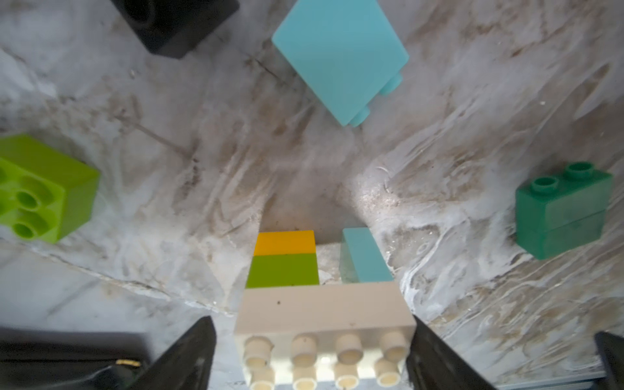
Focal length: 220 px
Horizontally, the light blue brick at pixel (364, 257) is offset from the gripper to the right.
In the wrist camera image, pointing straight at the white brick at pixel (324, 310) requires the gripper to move up.
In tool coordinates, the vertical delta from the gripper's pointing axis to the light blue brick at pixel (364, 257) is 1.7 centimeters up.
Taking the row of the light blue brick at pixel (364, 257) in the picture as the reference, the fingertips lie below it.
